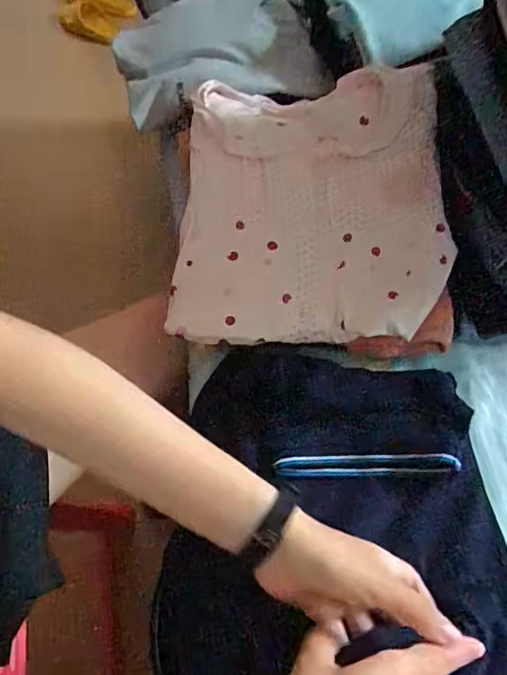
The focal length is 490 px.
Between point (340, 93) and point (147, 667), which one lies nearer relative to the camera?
point (147, 667)

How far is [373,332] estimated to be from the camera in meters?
0.43

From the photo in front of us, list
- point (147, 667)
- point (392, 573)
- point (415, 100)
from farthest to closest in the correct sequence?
point (415, 100) > point (147, 667) > point (392, 573)

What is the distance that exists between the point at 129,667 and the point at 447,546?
0.943ft

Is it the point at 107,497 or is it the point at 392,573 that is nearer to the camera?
the point at 392,573

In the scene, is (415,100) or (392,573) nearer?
(392,573)

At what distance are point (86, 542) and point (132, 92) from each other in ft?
1.73

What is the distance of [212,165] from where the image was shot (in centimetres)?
49.4

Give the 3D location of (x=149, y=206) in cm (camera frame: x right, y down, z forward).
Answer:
(-14.8, -18.5, 69.6)

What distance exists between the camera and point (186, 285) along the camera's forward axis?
0.44m

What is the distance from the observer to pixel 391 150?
48.7 cm

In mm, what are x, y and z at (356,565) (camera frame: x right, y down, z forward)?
(60, 135, 293)

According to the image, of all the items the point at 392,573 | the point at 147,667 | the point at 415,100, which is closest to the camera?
the point at 392,573

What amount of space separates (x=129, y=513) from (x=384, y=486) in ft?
0.77

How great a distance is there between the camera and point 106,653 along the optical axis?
16.77 inches

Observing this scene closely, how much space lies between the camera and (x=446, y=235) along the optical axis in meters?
0.46

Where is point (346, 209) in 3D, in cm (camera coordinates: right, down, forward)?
(8.9, -12.3, 47.5)

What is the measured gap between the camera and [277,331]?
17.33 inches

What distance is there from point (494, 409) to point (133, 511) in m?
0.35

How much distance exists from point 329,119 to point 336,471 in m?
0.35

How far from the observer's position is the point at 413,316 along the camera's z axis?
440 mm

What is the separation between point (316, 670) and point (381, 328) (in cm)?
26.3

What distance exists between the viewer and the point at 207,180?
0.48m
